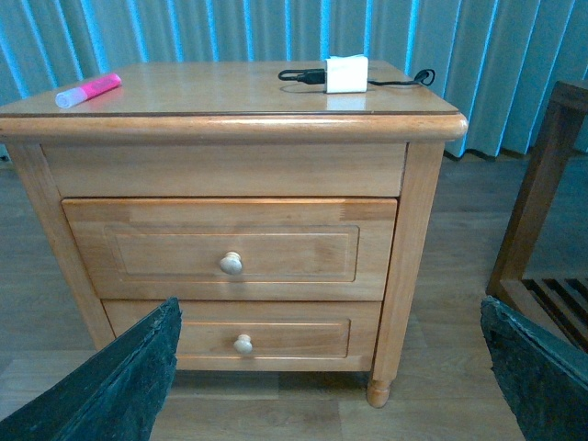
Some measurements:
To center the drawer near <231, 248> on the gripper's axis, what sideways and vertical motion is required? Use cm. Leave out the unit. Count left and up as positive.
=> +8.5, -17.3
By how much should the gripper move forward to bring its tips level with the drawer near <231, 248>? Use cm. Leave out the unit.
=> 28.8
